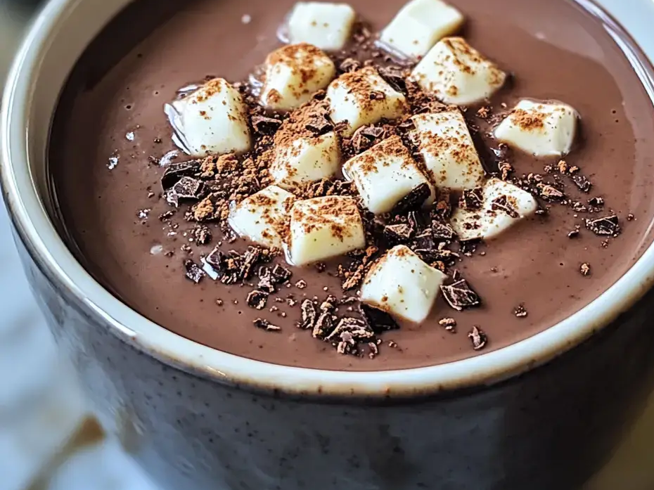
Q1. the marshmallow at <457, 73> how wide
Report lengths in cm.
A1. 1.3 cm

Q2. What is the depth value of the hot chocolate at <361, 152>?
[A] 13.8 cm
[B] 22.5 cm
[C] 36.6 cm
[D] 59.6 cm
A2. B

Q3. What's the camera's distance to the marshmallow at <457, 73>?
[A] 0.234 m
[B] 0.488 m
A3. A

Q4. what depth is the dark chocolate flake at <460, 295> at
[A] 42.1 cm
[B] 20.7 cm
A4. B

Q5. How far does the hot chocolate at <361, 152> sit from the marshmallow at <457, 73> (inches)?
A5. 0.8 in

